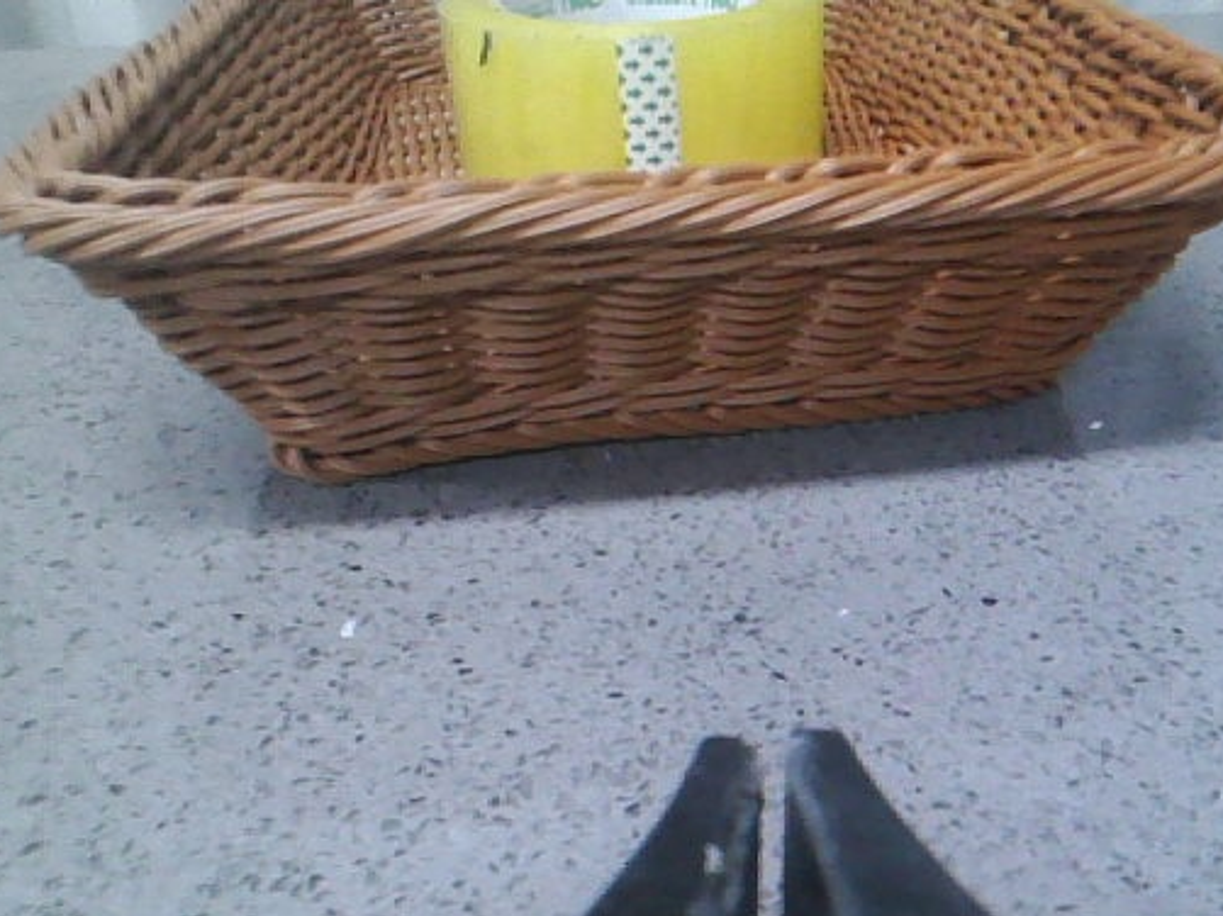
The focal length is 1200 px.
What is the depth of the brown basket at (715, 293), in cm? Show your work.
Actual size ≈ 19.8 cm
Opposite edges: (18, 239), (1190, 239)
Size in pixels = 1190 − 18 = 1172 px
Depth = focal length × actual size / size in pixels = 1200 × 19.8 / 1172 = 20.3 cm
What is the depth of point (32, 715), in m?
0.193
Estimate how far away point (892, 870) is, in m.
0.085
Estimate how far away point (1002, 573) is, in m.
0.223
